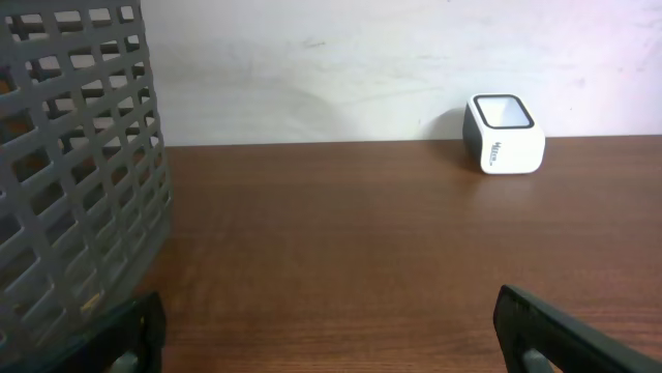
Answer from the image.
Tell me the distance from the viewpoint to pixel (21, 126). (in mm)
I'd say 184mm.
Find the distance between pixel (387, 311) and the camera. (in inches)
That's 11.7in.
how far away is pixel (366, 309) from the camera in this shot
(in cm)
Estimated at 30.0cm.
